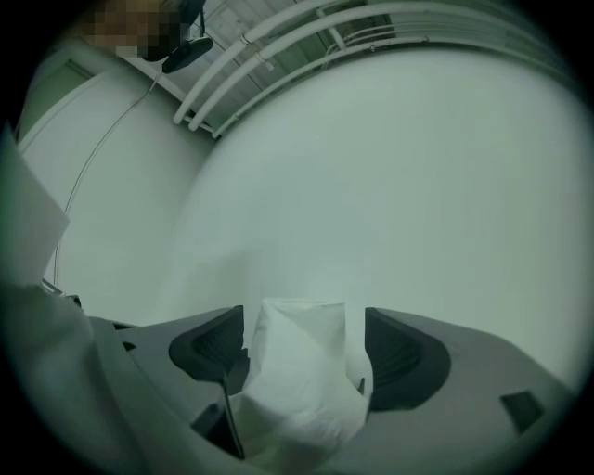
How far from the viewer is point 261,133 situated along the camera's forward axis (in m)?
0.526

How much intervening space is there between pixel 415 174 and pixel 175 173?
1595 millimetres

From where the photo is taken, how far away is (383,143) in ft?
0.633

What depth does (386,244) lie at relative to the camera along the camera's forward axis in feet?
0.478

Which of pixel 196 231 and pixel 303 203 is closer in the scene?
pixel 303 203

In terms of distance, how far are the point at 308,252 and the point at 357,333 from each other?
118mm

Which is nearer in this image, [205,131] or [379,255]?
[379,255]

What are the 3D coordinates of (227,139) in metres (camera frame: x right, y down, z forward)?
(-0.578, -0.812, 0.936)

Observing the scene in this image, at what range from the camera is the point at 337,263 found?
0.553ft

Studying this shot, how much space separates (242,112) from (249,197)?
4.176ft

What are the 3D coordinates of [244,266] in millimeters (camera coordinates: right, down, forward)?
(-103, 54, 256)

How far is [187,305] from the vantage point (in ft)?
1.109

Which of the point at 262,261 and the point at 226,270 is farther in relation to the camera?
the point at 226,270

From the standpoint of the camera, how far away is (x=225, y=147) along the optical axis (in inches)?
32.62

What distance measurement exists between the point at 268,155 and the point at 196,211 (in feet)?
1.574

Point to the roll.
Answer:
(304, 371)

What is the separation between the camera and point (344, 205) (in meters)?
0.193

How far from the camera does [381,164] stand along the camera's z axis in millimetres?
183
